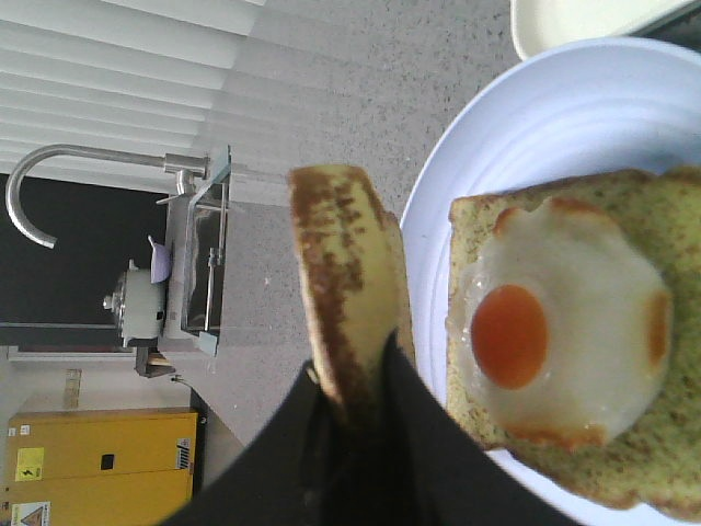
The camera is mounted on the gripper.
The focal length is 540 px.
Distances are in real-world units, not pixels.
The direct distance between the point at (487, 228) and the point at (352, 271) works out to 14.8 cm.
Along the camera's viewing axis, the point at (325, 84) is 53.3 cm out.
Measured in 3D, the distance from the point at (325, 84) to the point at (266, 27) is 32.2 cm.
